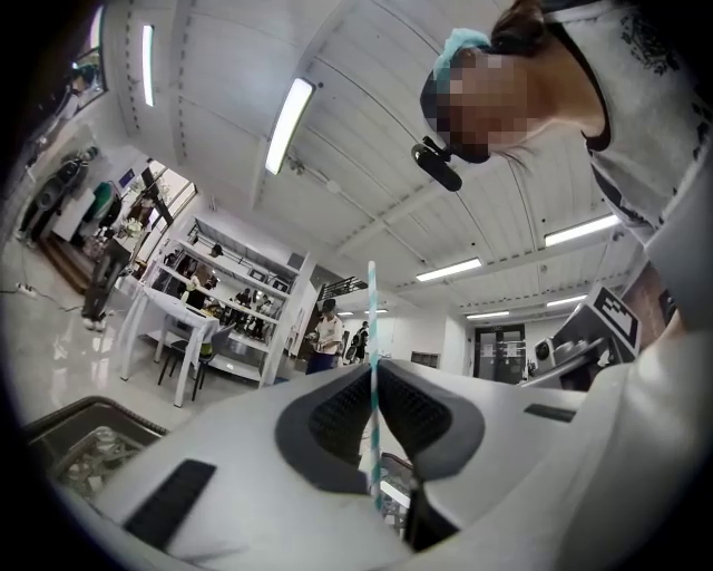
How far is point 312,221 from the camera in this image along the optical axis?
8.698 ft

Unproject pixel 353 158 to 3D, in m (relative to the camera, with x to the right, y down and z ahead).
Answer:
(-0.118, -1.327, 1.580)

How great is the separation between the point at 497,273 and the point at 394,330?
3.001 meters

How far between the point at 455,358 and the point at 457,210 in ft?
12.186

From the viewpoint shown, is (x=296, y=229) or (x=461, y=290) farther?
(x=461, y=290)

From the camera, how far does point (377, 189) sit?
1.883 m

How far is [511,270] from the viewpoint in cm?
224.6

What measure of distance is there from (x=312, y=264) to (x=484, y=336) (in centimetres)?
548.3

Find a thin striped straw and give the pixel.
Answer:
(370, 317)

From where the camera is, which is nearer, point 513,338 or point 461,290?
point 461,290

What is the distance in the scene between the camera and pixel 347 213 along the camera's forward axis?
2.350 m

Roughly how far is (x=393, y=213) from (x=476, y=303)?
11.577 ft

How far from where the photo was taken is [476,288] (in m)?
3.280

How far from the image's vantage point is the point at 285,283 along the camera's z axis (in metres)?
2.304

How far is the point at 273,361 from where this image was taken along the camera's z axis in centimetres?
200.2

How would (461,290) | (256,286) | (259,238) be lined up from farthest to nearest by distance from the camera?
1. (259,238)
2. (461,290)
3. (256,286)

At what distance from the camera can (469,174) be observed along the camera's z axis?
1.290 metres

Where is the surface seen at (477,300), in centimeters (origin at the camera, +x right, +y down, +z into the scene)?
(282.1, 47.8, 374.3)
